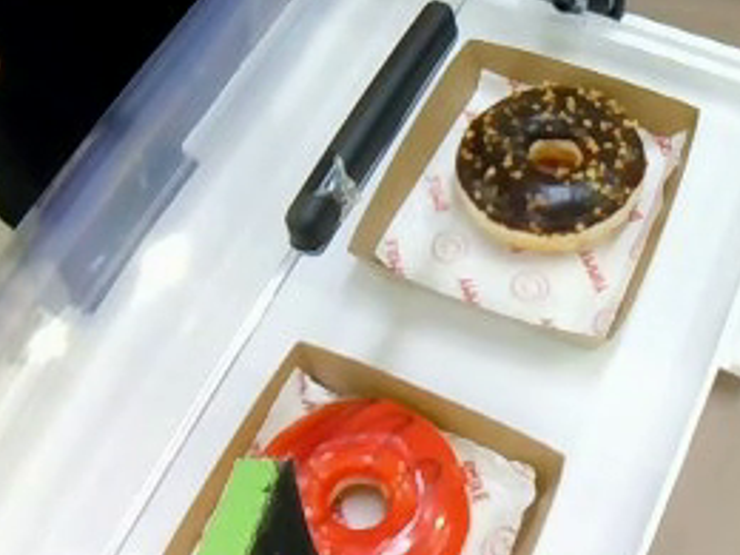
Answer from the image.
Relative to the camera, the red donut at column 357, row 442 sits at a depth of 411 millimeters.
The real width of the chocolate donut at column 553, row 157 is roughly 92 millimeters.
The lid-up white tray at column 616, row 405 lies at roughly 456 millimeters from the camera.
